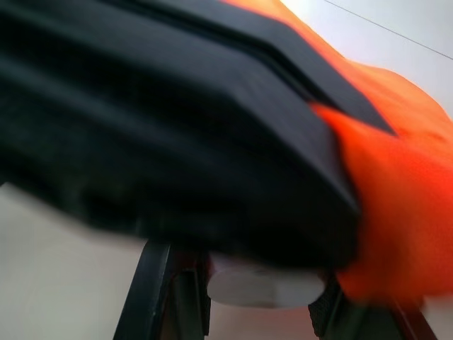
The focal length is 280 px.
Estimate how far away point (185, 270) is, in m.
0.062
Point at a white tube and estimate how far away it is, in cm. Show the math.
Position in the image: (265, 286)
Endpoints: (211, 278), (320, 296)
Size in pixels = √((320 − 211)² + (296 − 278)²) = 110 px
Actual size ≈ 2.7 cm
Depth = focal length × actual size / size in pixels = 280 × 2.7 / 110 = 6.9 cm
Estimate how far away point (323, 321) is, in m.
0.069
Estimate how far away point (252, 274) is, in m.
0.064
